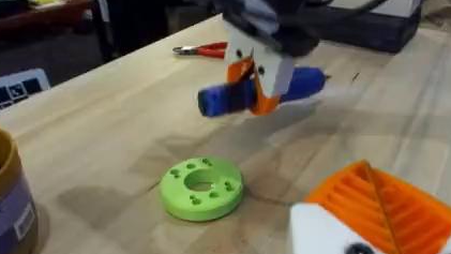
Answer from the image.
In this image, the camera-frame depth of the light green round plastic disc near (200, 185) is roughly 43.6 cm.
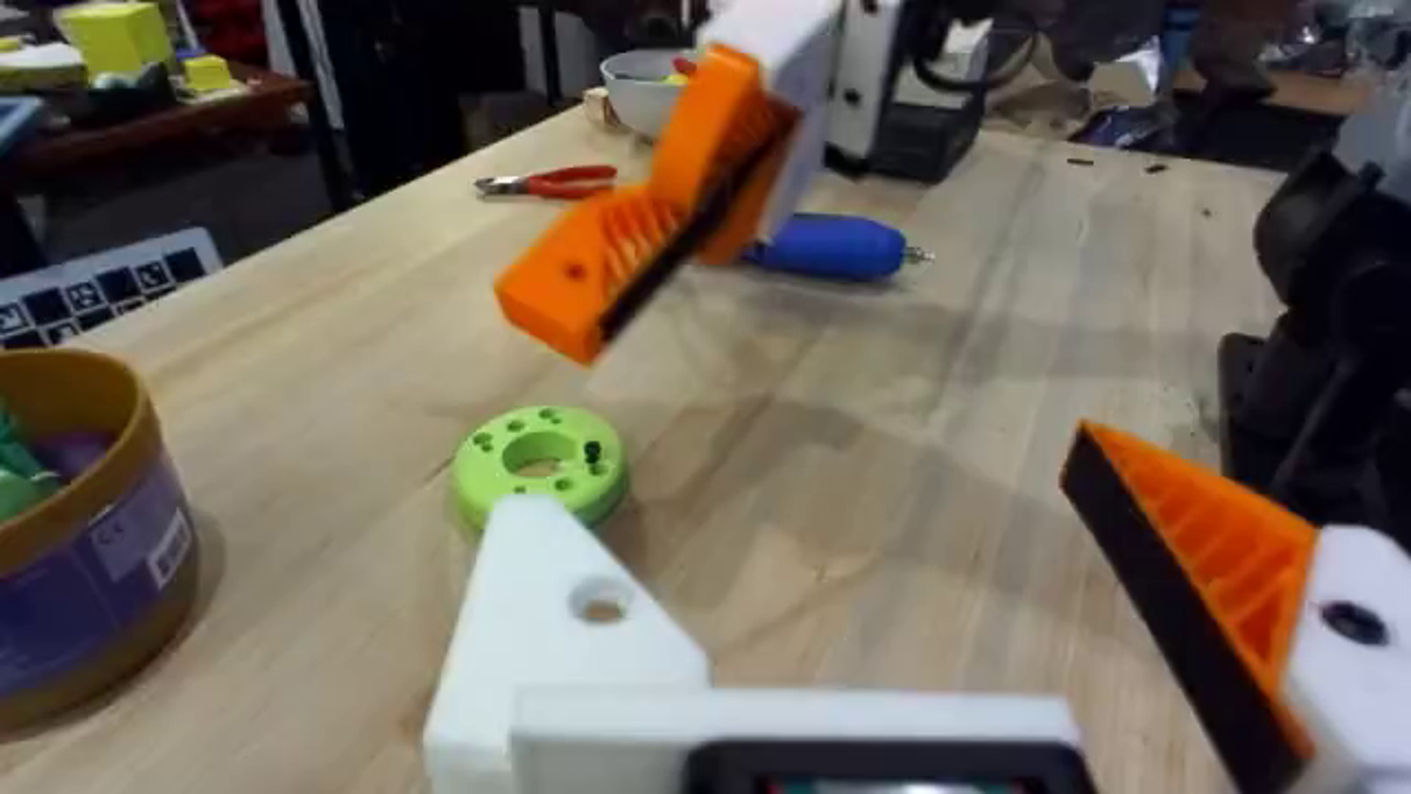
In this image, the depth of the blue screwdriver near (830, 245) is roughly 59.4 cm.
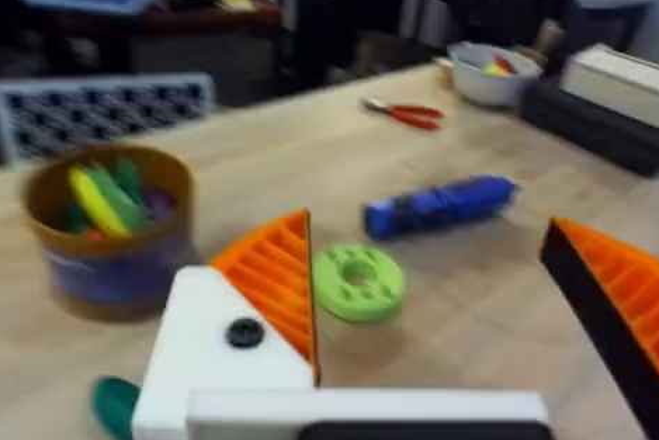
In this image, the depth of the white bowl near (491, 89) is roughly 86.3 cm.
